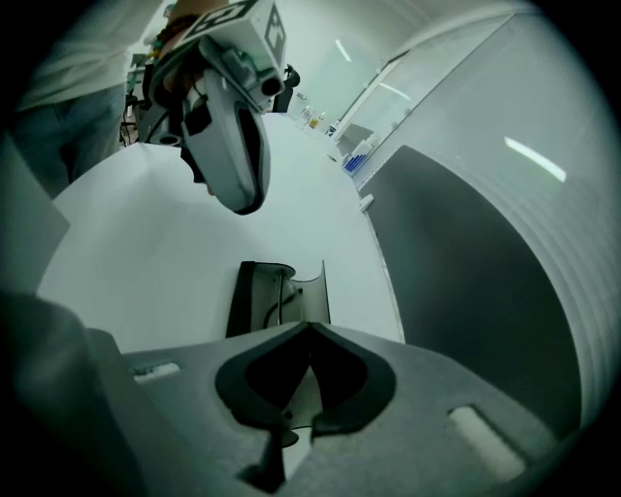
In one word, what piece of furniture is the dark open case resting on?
Table
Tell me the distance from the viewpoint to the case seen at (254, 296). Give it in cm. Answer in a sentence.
It's roughly 13.5 cm from the lens.
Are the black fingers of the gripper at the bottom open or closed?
The gripper looks closed, with its finger tips together.
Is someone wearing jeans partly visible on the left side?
Yes, at the upper left.
